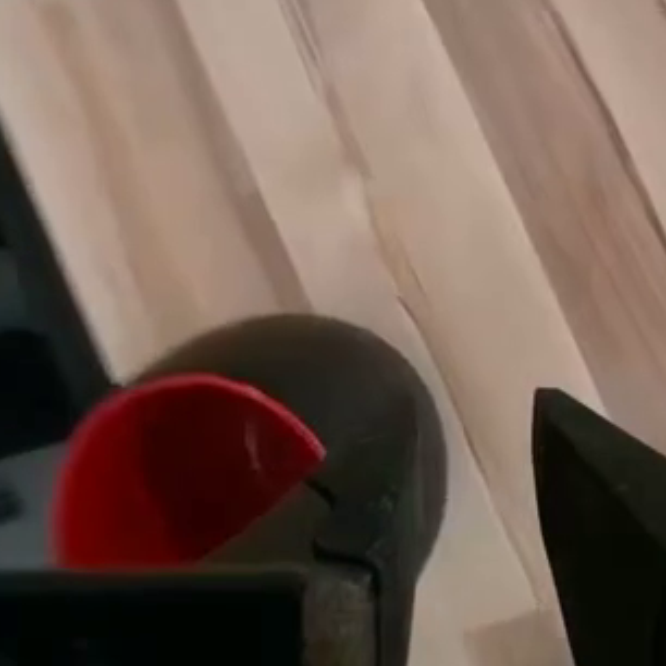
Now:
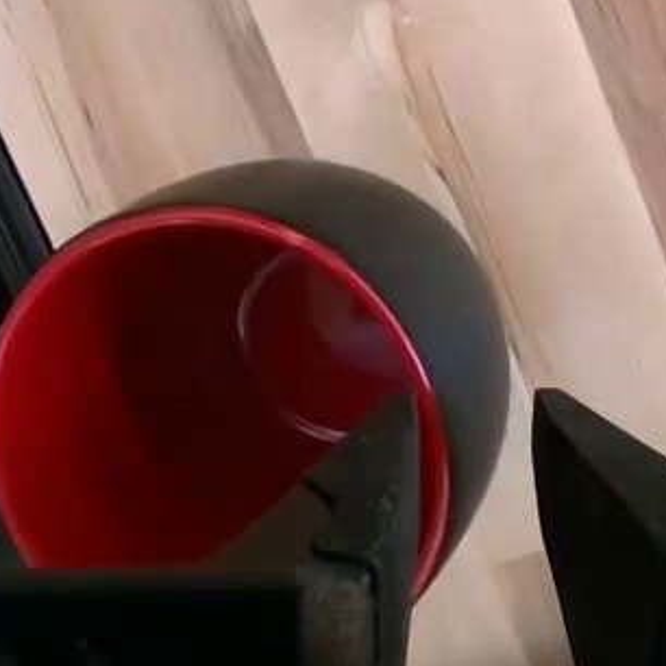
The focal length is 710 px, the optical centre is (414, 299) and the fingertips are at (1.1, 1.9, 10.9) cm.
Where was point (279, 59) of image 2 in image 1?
[279, 222]
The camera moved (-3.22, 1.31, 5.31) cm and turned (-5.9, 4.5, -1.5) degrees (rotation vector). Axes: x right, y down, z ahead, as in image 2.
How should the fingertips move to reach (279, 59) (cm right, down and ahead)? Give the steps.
Match in image 1: (279, 222)
Lens distortion: small
Corrected for the turn = (279, 222) rotated by (5.9, -4.5, 1.5) degrees = (220, 140)
Parallax in y = 140 - 59 = 81 px
Pixels from centre = 140 - 299 = -159 px
Depth = (focal length × move down - pixels from centre × move ahead) / parallax = (710 × 1.31 - (-159) × 5.31) / 81 = (930.1 - (-844.29)) / 81 = 1774.39 / 81 = 21.9 cm
Right of the camera = (x - centre x) × depth / focal length = (279 - 414) × 21.9 / 710 = -4.2 cm
Down from the camera = (y - centre y) × depth / focal length = (59 - 299) × 21.9 / 710 = -7.4 cm
Offset = (right, down, depth) - fingertips = (-4.2, -7.4, 21.9) - (1.1, 1.9, 10.9) = (-5.3, -9.3, 11.0) cm
Between the fingers? no
